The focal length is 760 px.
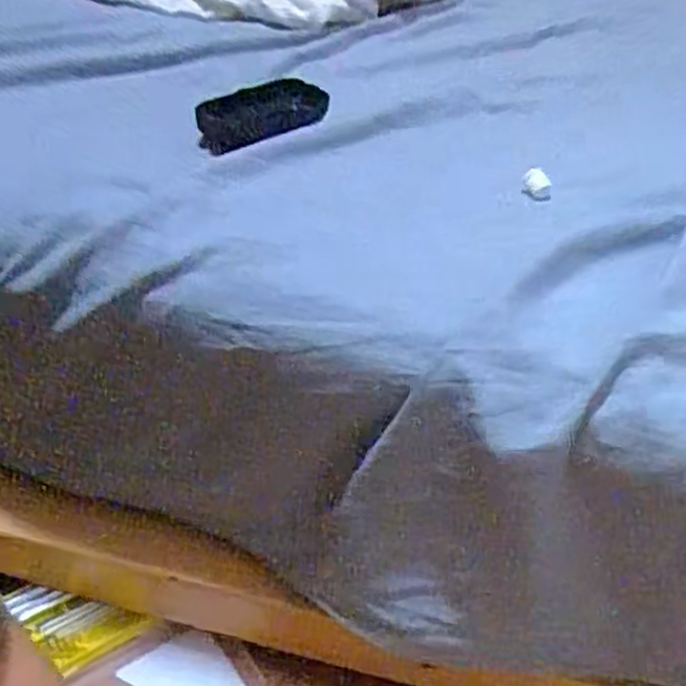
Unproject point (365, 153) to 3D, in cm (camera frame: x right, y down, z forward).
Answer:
(1.8, -15.1, 60.7)

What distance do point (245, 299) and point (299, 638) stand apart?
1.017 feet

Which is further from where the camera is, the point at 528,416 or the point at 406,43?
the point at 406,43

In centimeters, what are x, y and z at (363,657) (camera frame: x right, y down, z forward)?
(1.7, 25.9, 62.7)

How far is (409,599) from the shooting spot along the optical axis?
1.737ft

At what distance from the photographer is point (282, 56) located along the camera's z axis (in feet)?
2.42

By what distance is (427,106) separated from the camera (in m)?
0.68

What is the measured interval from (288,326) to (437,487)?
13.9 centimetres

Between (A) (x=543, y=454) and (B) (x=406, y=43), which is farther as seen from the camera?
(B) (x=406, y=43)

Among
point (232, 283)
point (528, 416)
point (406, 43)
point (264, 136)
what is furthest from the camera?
point (406, 43)

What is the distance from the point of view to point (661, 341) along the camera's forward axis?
45.5cm

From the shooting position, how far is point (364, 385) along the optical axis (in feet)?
1.57

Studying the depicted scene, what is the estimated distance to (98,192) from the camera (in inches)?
21.99

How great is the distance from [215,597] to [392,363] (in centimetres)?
28.5

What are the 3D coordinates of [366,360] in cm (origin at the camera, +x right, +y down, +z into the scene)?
(1.5, 1.1, 47.5)

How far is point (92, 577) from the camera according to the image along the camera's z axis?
647mm

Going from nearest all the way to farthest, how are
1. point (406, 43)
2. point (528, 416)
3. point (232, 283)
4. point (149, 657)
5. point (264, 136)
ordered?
point (528, 416) → point (232, 283) → point (264, 136) → point (149, 657) → point (406, 43)

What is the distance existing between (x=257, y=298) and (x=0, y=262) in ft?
0.58

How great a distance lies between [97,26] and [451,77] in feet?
1.16

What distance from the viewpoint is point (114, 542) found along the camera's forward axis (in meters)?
0.63

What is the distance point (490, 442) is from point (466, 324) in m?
0.08

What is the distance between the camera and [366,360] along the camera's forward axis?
18.68 inches
